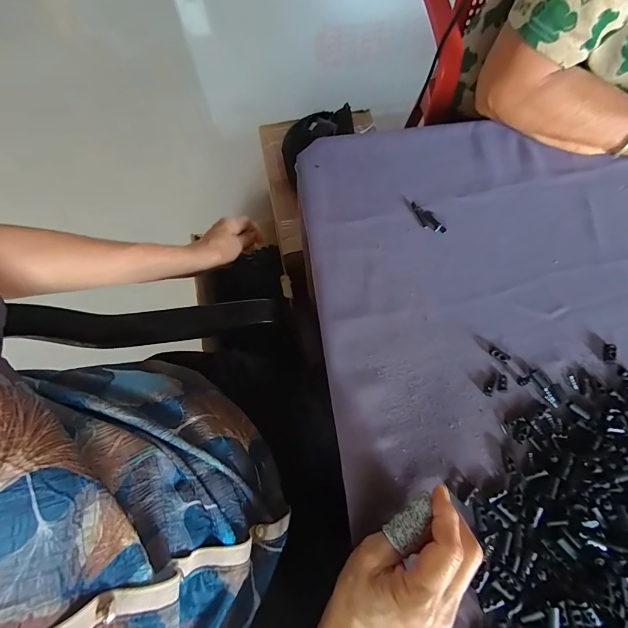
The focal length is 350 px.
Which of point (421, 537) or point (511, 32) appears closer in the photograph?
point (421, 537)

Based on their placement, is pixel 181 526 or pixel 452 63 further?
pixel 452 63

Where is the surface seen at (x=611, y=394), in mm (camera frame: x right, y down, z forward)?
(281, 76, 327)

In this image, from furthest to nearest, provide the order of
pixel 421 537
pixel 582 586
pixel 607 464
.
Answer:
pixel 607 464
pixel 582 586
pixel 421 537

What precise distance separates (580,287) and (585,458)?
17.8 centimetres

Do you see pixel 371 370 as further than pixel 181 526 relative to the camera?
Yes

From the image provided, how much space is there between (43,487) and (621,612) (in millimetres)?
389

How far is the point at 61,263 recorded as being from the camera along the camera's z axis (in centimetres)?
34.5

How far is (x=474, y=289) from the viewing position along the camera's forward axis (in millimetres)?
373

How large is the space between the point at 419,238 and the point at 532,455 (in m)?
0.24

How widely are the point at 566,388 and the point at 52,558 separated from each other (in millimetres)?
406

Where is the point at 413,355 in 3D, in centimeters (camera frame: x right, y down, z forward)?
(10.0, 4.1, 34.6)

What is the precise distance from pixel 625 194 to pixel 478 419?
1.103 feet

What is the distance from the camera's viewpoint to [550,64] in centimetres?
38.1

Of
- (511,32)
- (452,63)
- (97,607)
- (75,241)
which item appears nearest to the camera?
(97,607)

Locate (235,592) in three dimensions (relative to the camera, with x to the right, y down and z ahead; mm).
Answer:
(-60, 211, 262)

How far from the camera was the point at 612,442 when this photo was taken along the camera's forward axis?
30.4 centimetres

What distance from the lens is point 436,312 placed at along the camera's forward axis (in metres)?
0.36

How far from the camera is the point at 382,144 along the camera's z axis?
439mm

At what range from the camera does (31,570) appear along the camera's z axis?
160 mm

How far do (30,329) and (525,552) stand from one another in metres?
0.48

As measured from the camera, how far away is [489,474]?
307mm

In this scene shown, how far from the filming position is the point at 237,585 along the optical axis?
10.41 inches
